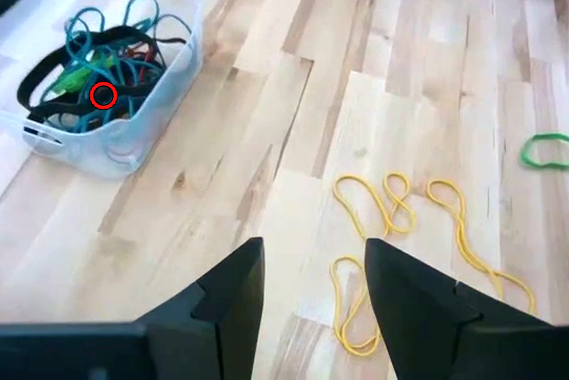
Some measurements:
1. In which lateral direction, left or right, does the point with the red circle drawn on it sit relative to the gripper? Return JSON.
{"estimate": "left"}
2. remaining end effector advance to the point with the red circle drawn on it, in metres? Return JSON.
{"estimate_m": 0.221}
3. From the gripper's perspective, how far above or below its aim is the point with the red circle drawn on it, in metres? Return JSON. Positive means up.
{"up_m": 0.034}
